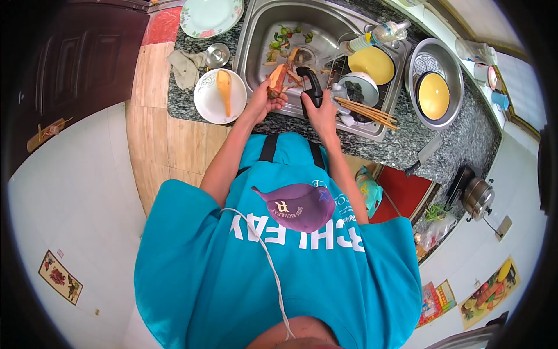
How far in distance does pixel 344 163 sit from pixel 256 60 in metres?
0.51

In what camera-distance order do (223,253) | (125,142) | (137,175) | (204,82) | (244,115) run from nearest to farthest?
(223,253)
(244,115)
(204,82)
(125,142)
(137,175)

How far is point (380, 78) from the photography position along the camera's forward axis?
51.2 cm

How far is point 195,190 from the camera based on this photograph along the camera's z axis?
0.33 m

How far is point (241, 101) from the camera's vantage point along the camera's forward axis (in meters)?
0.51

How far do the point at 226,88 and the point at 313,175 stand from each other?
359 mm

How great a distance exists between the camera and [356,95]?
53.2cm

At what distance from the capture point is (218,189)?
37.8cm

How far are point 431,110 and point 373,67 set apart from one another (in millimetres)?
263

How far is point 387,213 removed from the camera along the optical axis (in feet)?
4.49

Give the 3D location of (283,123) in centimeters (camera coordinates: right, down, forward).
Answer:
(1.3, -15.5, 57.4)

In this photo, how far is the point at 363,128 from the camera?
0.58m

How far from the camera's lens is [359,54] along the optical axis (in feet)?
1.64

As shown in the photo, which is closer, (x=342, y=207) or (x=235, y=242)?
(x=235, y=242)

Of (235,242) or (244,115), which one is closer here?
(235,242)

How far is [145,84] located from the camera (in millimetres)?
1043

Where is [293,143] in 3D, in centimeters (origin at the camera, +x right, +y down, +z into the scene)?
(3.8, -7.5, 47.8)

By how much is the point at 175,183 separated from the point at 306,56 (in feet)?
2.13

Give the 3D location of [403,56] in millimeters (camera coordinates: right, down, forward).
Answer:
(434, -402, 415)

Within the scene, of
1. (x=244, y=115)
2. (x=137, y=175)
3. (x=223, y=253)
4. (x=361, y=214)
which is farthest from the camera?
(x=137, y=175)

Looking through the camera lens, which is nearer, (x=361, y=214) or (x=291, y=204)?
(x=291, y=204)

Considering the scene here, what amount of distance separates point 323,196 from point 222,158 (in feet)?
0.80

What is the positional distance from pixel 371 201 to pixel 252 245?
4.121 ft
